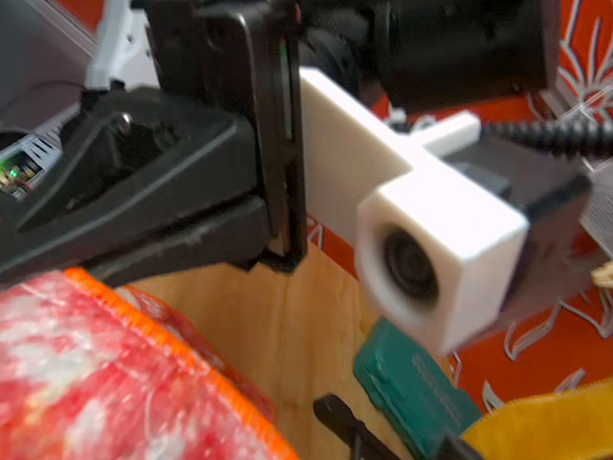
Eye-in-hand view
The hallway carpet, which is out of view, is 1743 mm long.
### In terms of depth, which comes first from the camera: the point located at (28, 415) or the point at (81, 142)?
the point located at (28, 415)

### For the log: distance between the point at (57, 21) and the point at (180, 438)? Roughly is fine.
68 centimetres

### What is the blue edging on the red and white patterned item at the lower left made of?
The edging is orange, not blue; its material is unclear.

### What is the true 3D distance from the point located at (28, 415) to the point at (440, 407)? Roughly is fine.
64 centimetres

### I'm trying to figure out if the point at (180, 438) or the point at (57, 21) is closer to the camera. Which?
the point at (180, 438)

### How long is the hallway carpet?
The hallway carpet is 1743 mm long.

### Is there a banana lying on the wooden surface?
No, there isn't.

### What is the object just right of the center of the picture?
A camera in a white housing.

